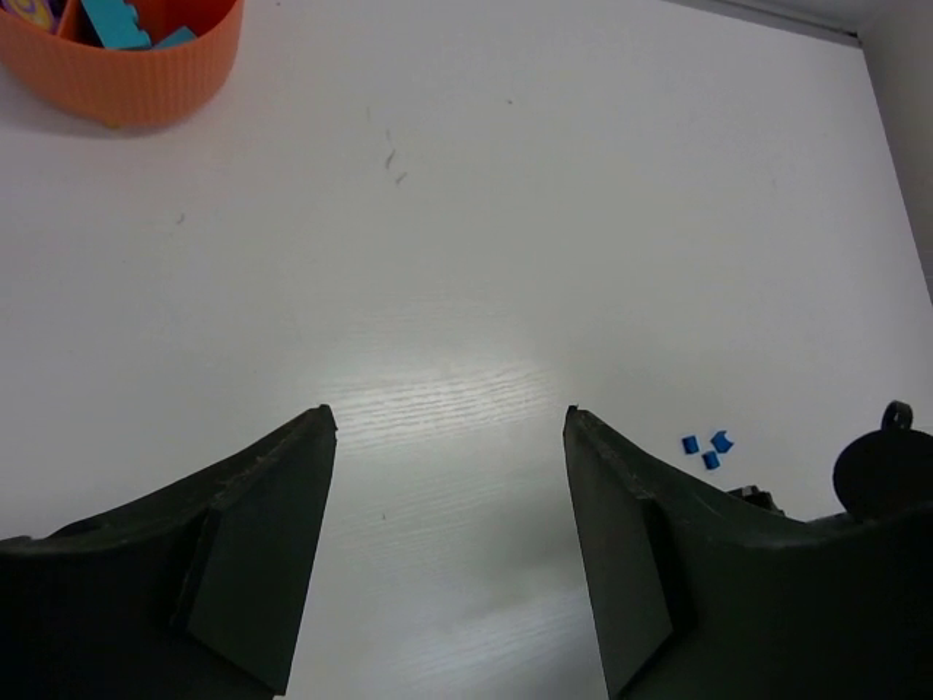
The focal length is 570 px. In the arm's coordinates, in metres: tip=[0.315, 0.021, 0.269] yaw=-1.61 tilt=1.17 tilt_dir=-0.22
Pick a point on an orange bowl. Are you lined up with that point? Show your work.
Orange bowl: pixel (118, 88)
Where the gripper would land if it went straight down: (306, 472)
Error right in the image: about -0.128 m
Error up in the image: about 0.209 m
Image right, in the arm's axes = (cos(yaw), sin(yaw)) = (cos(-1.61), sin(-1.61)) = (-0.039, -0.999)
Image up, in the arm's axes = (-sin(yaw), cos(yaw)) = (0.999, -0.039)
Move = error right * image right + error up * image up = -0.128 * (-0.039, -0.999) + 0.209 * (0.999, -0.039) = (0.214, 0.120) m
Target = tip + move = (0.315, 0.021) + (0.214, 0.120) = (0.529, 0.141) m
Length of the move = sqrt(0.214^2 + 0.120^2) = 0.245 m
Lined up (within 0.02 m)? 0.245 >= 0.02, so no
